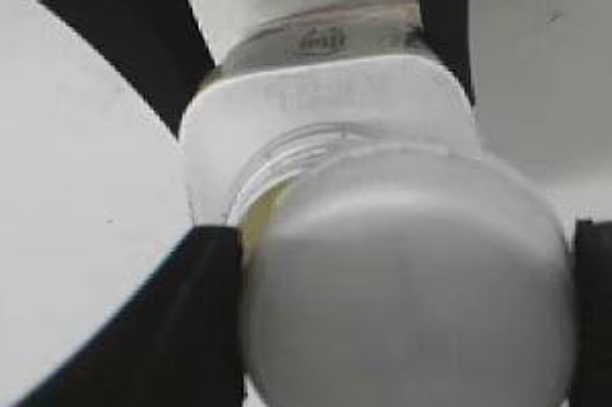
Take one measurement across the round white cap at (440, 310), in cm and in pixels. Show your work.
Physical size ≈ 3.6 cm
Edge pixels: (244, 310), (572, 310)
Size in the image = 572 − 244 = 328 px
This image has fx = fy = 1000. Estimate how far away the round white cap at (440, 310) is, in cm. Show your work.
Depth = focal length × physical size ÷ size in the image = 1000 × 3.6 ÷ 328 = 11.0 cm
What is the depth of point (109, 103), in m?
0.27
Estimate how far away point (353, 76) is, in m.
0.19
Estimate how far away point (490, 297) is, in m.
0.11
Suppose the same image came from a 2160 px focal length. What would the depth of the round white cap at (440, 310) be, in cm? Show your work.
Depth = focal length × physical size ÷ size in the image = 2160 × 3.6 ÷ 328 = 23.7 cm
